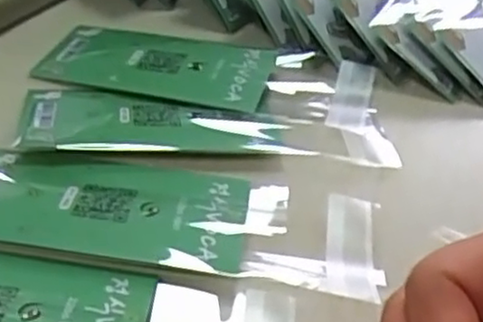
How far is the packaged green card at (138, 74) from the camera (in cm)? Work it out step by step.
Edges: (48, 53), (267, 86)
True span ≈ 12.6 cm
Apparent span = √((267 - 48)² + (86 - 53)²) = 221 px
Focal length ≈ 690 px
Distance = focal length × true span / apparent span = 690 × 12.6 / 221 = 39.3 cm
